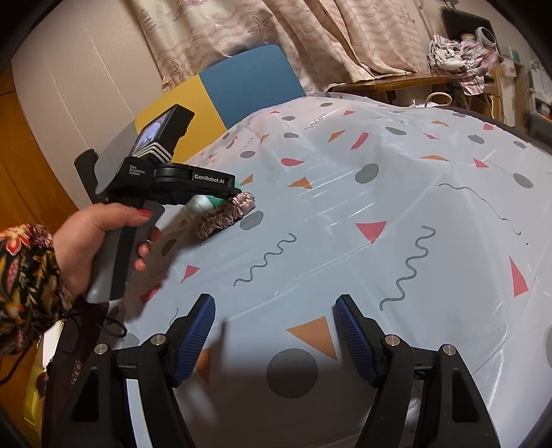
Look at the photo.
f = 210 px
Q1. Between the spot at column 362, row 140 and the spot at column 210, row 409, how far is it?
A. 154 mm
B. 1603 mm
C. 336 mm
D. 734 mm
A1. C

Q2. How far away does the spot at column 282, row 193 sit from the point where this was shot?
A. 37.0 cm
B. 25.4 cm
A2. B

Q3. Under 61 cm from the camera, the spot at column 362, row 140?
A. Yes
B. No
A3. A

